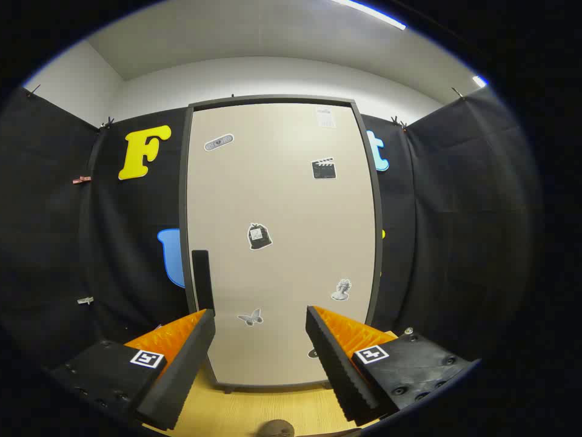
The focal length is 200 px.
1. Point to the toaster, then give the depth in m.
The camera can't see the toaster from here.
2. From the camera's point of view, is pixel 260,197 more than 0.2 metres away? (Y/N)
Y.
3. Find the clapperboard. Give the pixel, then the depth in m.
324,168, 0.376 metres
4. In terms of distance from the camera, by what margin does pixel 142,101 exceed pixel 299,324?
About 0.352 metres.
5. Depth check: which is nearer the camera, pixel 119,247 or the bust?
The bust, I think.
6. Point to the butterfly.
251,318
